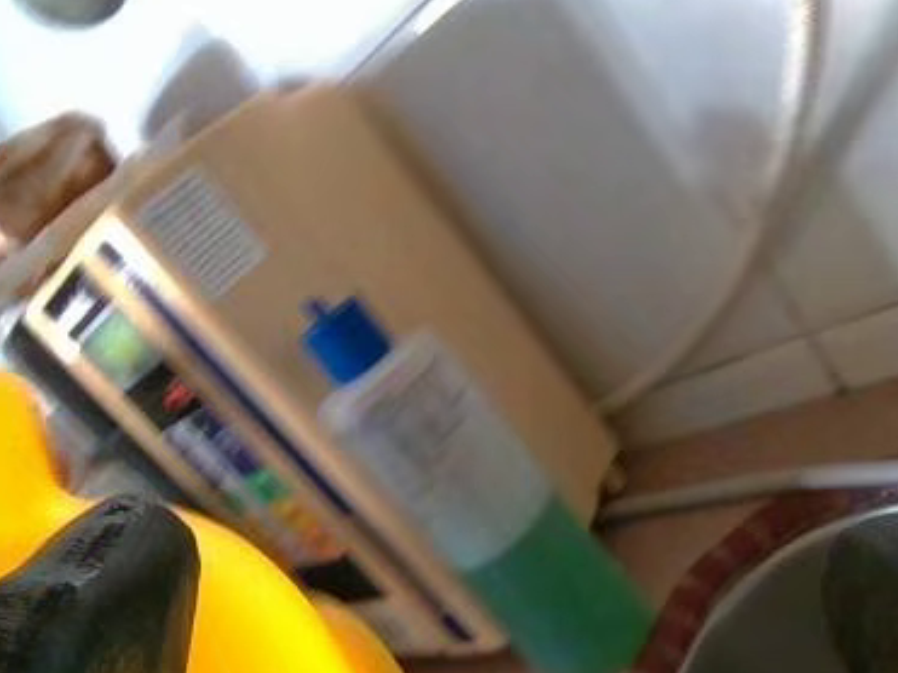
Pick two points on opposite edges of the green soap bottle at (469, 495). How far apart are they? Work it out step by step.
Actual span ≈ 5.9 cm
Endpoints: (417, 536), (528, 450)
Span in the image = √((528 − 417)² + (536 − 450)²) = 140 px
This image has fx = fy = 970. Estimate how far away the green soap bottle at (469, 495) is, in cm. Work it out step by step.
Distance from the camera = focal length × actual span ÷ span in the image = 970 × 5.9 ÷ 140 = 40.9 cm
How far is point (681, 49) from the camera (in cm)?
41.8
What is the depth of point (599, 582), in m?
0.420
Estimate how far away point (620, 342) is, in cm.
53.4
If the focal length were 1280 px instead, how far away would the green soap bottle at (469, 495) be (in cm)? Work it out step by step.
Distance from the camera = focal length × actual span ÷ span in the image = 1280 × 5.9 ÷ 140 = 53.9 cm
